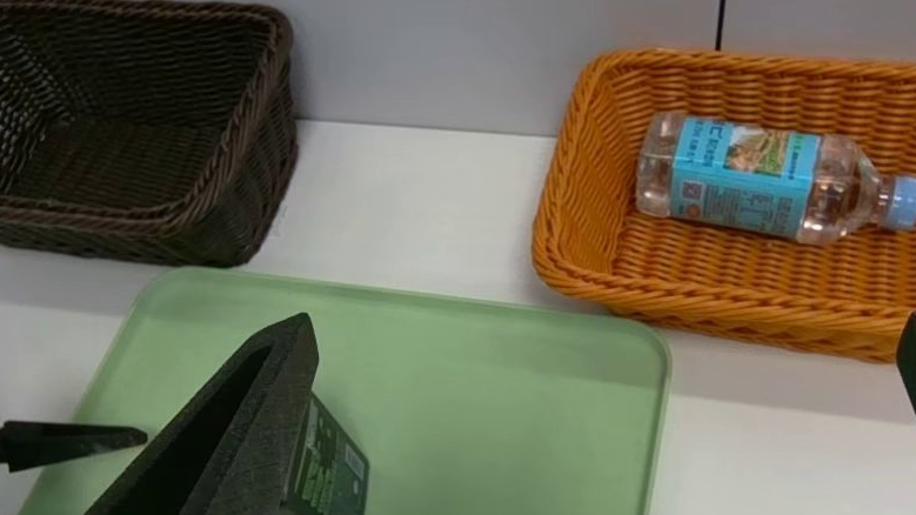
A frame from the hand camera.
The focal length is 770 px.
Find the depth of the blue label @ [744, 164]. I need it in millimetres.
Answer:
469 millimetres
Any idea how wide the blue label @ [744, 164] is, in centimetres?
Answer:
8.4 centimetres
